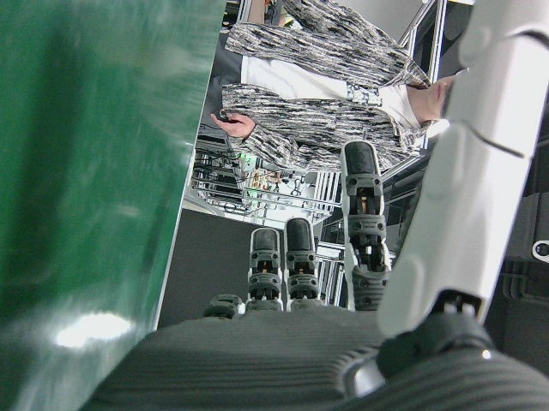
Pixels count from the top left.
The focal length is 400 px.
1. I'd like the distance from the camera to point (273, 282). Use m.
It's about 0.215 meters away.
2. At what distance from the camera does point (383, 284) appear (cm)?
16.5 centimeters.
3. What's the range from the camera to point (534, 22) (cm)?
Its depth is about 6.8 centimeters.
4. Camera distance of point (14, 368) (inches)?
The depth is 3.3 inches.
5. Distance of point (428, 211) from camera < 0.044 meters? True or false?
false
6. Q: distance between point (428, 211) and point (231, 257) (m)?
I get 0.500 meters.
